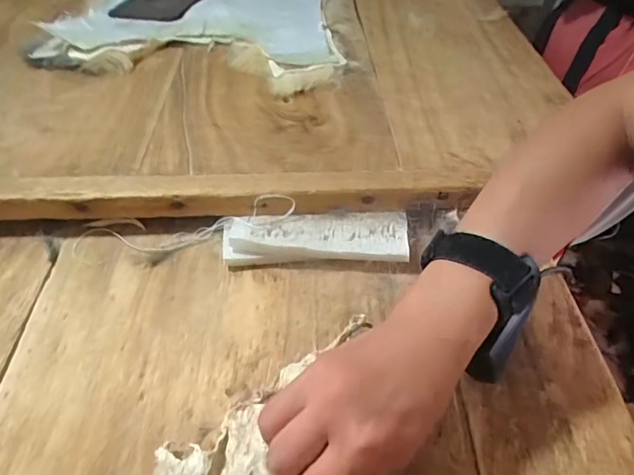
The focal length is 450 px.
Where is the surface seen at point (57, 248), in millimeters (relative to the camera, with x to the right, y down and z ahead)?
(-219, 9, 377)

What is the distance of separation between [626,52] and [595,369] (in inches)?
20.40

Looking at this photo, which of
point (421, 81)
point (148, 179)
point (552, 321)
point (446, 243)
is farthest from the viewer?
point (421, 81)

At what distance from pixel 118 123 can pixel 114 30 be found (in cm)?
18.2

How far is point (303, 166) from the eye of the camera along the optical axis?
38.9 cm

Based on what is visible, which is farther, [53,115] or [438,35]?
[438,35]

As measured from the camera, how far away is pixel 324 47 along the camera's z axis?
0.50 meters

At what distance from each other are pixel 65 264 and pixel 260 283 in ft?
0.54

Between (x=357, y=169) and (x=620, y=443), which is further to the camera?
(x=357, y=169)

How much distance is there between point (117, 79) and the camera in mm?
478

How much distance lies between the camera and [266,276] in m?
0.36

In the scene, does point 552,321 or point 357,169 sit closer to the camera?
point 552,321

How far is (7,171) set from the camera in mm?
379

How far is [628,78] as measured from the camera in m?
0.28

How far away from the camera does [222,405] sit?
0.962 feet

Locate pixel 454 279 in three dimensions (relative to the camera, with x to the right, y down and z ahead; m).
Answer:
(0.080, 0.024, 0.259)

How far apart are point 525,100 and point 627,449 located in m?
0.33

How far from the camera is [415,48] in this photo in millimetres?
526

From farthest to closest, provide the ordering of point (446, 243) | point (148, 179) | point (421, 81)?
point (421, 81) > point (148, 179) > point (446, 243)

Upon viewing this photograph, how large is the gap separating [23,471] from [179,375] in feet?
0.33

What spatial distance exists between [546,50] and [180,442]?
0.79 m

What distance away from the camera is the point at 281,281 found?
0.36 metres

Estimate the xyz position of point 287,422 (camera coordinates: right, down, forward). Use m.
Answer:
(-0.015, 0.093, 0.225)
